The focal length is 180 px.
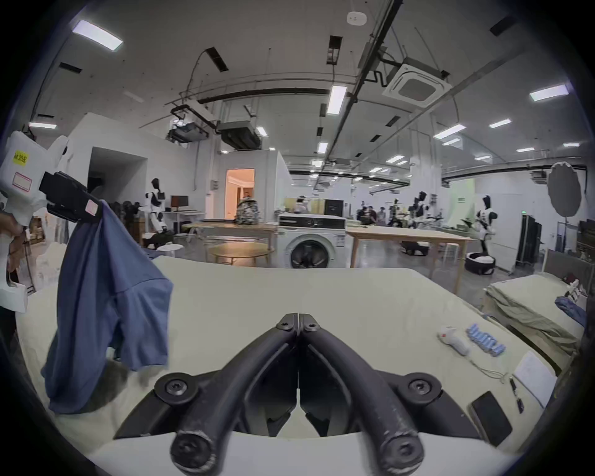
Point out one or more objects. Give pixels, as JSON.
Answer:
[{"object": "dark phone", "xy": [491, 418]}, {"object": "blue short-sleeved shirt", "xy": [107, 299]}]

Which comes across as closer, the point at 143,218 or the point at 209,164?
the point at 143,218

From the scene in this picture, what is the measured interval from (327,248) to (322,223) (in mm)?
226

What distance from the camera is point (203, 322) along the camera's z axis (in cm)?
45.5

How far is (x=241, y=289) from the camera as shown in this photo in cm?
71.7

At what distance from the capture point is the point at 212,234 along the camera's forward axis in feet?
5.43

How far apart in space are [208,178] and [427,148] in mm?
8262

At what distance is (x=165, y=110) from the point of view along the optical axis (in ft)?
11.68

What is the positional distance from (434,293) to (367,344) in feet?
1.77

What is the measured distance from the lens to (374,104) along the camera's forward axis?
4.94 meters

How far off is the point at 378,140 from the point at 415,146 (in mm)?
2817

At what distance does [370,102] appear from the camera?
4.89 m

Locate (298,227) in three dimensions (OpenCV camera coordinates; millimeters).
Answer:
(8, -91, 1490)

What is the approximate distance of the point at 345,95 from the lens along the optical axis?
9.419ft

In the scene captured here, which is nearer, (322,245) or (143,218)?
(322,245)

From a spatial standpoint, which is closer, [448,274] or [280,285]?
[280,285]

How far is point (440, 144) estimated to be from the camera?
188.14 inches

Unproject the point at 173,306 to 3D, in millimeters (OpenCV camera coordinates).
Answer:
(-445, 245, 500)
